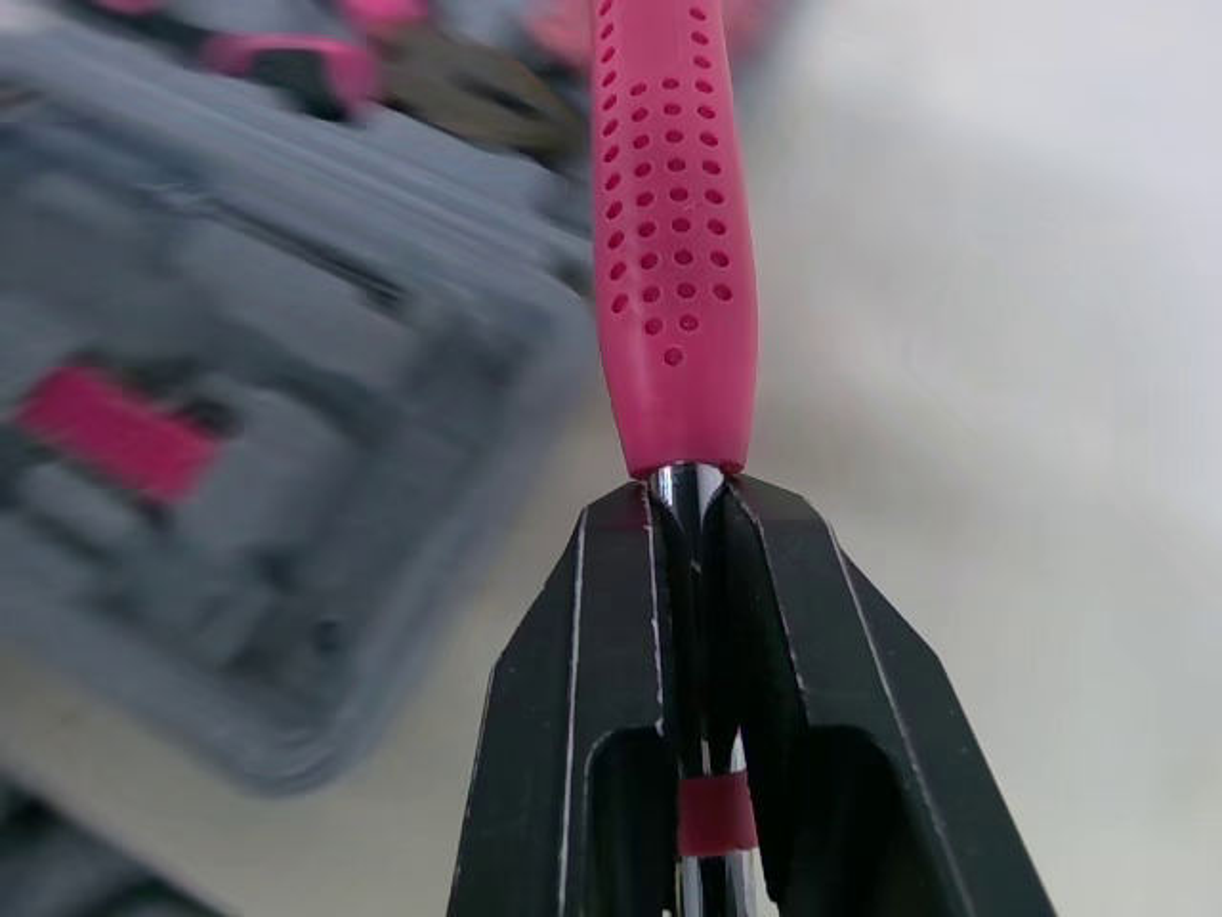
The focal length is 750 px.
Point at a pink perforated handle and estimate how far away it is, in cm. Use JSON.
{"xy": [673, 230], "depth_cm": 9.9}
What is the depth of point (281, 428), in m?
0.165
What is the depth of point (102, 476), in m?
0.162
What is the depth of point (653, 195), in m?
0.102
